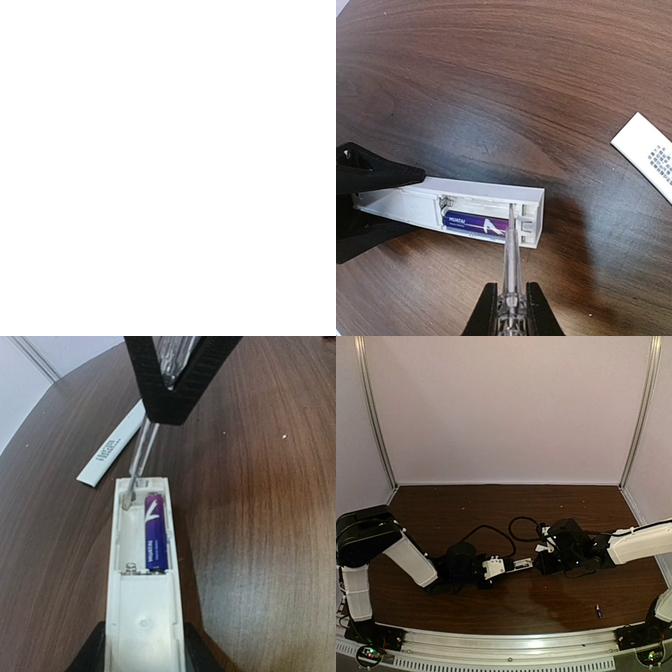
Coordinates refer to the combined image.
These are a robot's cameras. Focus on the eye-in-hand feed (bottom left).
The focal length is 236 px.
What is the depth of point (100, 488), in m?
0.191
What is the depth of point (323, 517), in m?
0.091
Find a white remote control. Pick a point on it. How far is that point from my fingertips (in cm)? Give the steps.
Where the fingertips would meet: at (144, 632), depth ≈ 9.3 cm
White remote control: at (143, 595), depth ≈ 8.7 cm
Forward = object depth - fingertip depth = 8.7 - 9.3 = -0.6 cm
Right of the fingertips ≈ -0.1 cm
Down from the fingertips ≈ -2.0 cm
Total distance = sqrt(forward^2 + right^2 + down^2) = sqrt((-0.6)^2 + (-0.1)^2 + (-2.0)^2) = 2.1 cm
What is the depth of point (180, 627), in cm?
7.8
